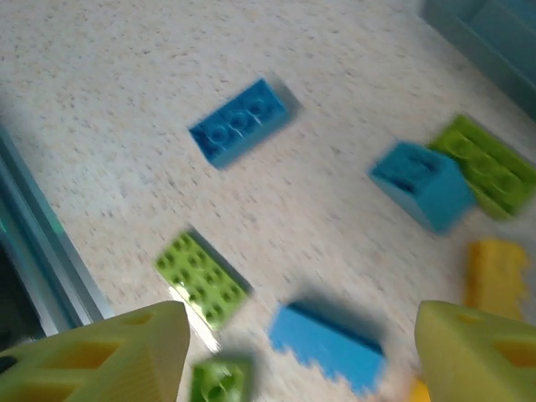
Q: Say how the jaws should travel, in their own frame, to arrive at the blue brick at (327, 345). Give it in meters. Number only. Positive means right and up and forward.
A: (0.015, -0.091, 0.067)
